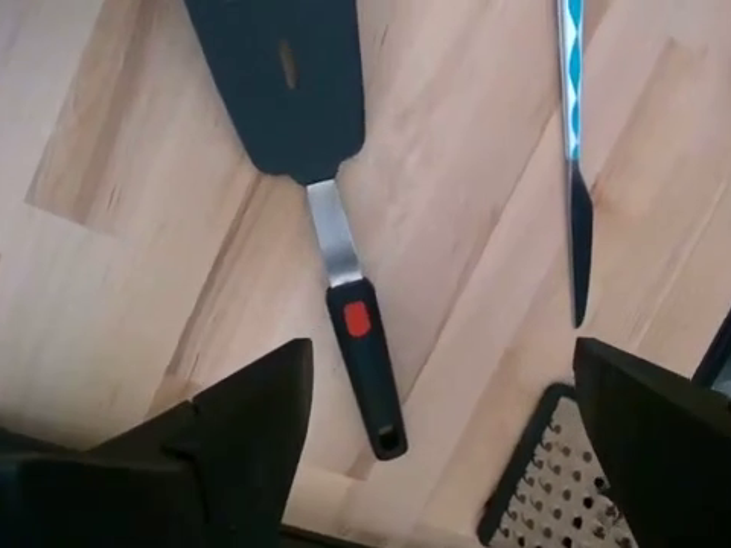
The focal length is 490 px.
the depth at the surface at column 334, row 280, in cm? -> It's about 26.4 cm away.
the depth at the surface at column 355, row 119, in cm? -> It's about 25.7 cm away.
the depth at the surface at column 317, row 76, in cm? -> It's about 24.3 cm away.
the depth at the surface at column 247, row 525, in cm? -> It's about 7.4 cm away.
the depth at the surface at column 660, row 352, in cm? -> It's about 33.3 cm away.
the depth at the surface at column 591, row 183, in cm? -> It's about 29.7 cm away.
